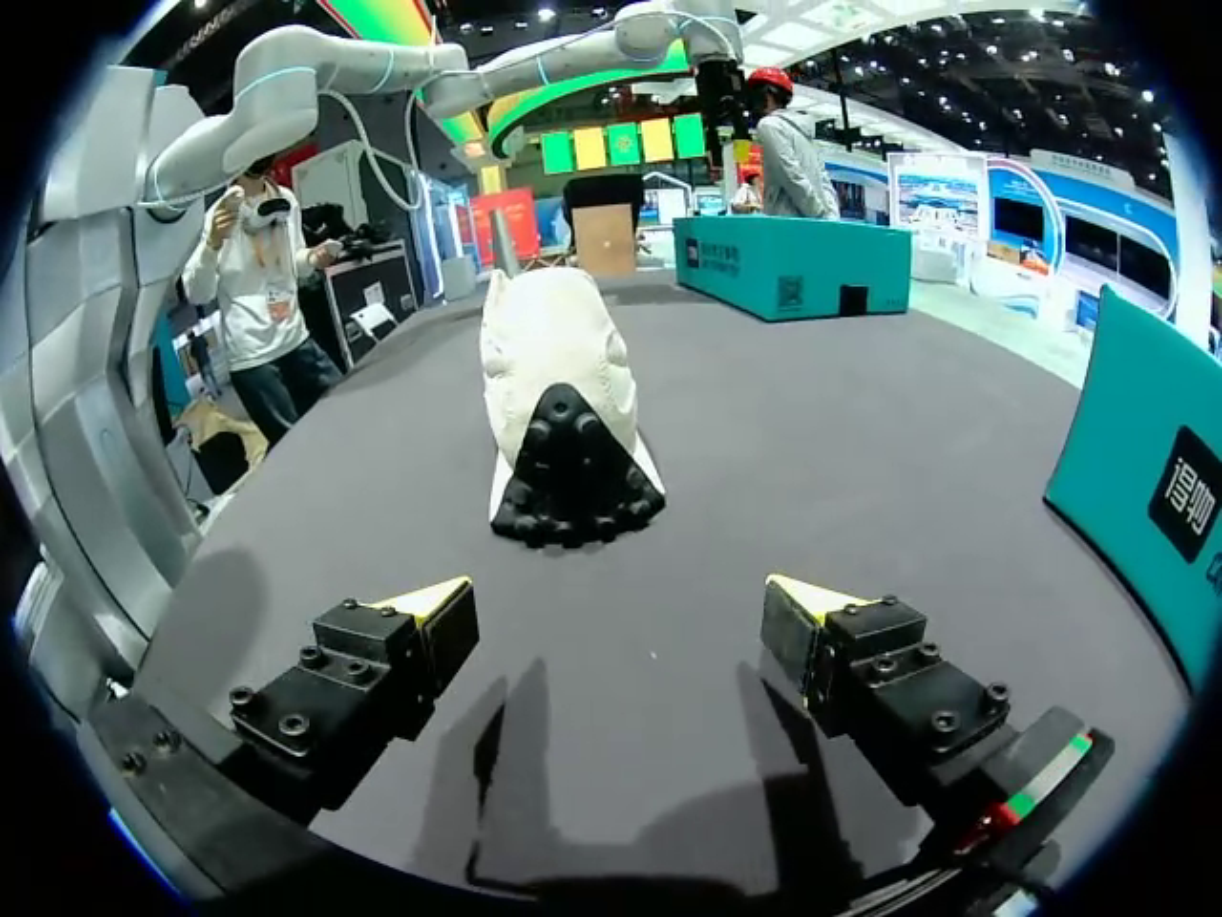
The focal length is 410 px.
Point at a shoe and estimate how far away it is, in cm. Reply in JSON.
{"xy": [556, 392], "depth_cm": 15.8}
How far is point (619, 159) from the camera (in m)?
5.65
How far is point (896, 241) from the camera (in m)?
0.46
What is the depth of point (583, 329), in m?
0.16
